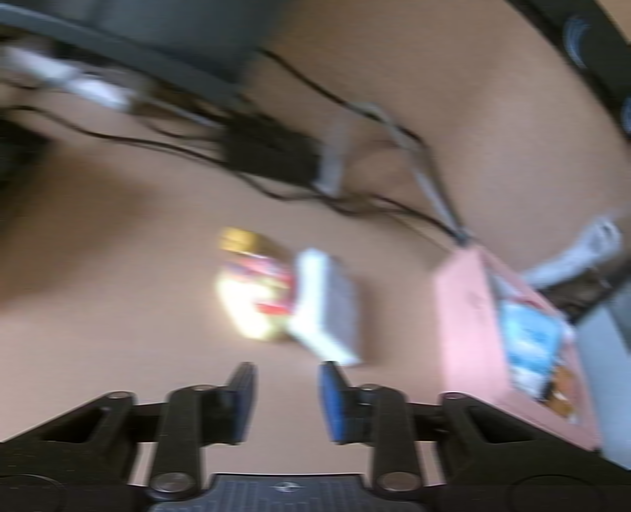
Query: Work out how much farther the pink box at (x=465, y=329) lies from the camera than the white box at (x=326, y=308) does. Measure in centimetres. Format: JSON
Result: {"result_cm": 6.4}
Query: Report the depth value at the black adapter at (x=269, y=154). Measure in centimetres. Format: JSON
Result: {"result_cm": 37.5}
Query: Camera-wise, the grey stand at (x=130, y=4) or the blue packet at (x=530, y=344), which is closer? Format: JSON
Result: {"result": "grey stand"}
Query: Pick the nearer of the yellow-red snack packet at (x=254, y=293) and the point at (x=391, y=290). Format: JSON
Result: {"result": "yellow-red snack packet at (x=254, y=293)"}
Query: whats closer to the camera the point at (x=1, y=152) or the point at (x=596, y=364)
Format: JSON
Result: {"result": "point at (x=1, y=152)"}
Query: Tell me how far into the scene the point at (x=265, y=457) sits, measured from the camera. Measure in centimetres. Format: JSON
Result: {"result_cm": 19.7}
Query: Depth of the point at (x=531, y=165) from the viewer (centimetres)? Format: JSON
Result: {"result_cm": 42.3}
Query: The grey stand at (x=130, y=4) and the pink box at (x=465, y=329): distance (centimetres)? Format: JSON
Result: {"result_cm": 38.8}
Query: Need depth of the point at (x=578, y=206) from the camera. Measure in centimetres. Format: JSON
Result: {"result_cm": 44.4}
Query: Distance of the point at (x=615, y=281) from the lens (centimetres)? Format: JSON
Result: {"result_cm": 42.8}
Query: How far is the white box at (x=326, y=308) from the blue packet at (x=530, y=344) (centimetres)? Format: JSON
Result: {"result_cm": 18.9}
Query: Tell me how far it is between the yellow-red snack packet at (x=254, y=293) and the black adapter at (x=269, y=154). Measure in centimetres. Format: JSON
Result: {"result_cm": 17.7}
